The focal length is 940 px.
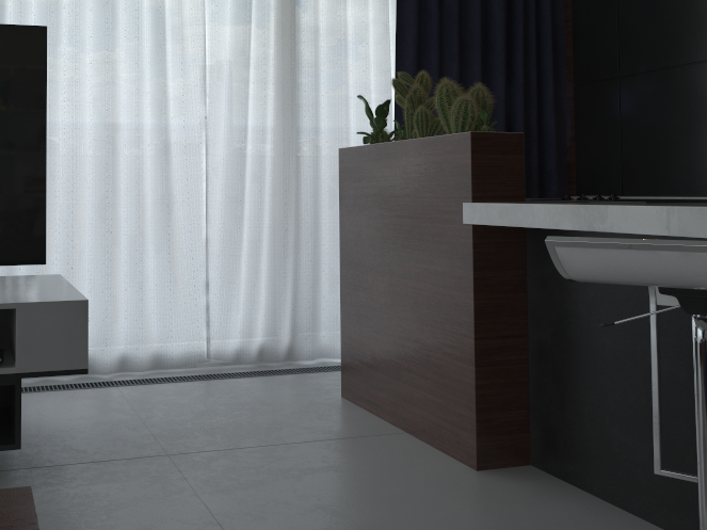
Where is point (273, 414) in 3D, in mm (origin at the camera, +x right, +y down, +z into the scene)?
(-290, 530, 3456)

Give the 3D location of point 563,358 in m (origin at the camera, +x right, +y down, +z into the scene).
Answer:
(0.57, 0.25, 2.68)

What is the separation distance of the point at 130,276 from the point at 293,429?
128cm

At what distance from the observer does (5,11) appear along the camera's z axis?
3.85 meters

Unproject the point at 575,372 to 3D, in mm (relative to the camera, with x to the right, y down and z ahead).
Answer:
(590, 282, 2639)

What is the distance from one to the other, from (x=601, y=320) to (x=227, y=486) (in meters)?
1.08

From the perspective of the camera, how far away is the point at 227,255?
4.28 m

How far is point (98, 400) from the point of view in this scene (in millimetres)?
3649

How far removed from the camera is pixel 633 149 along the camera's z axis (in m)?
4.41

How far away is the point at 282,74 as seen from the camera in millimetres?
4323

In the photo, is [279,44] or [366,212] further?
[279,44]

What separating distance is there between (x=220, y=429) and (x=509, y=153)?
1.34 m

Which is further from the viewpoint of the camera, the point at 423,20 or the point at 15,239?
the point at 423,20

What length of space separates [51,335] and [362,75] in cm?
239

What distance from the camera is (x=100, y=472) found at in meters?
2.73

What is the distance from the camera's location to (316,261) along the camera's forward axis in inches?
175

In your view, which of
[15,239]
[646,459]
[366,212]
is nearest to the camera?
[646,459]

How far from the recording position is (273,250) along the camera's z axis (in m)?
4.38

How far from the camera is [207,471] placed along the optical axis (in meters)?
2.76

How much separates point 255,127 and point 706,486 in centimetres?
287

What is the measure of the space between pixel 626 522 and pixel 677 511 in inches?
5.6

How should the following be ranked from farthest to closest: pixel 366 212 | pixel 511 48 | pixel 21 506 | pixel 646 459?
pixel 511 48 → pixel 366 212 → pixel 646 459 → pixel 21 506

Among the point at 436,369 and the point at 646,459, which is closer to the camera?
the point at 646,459
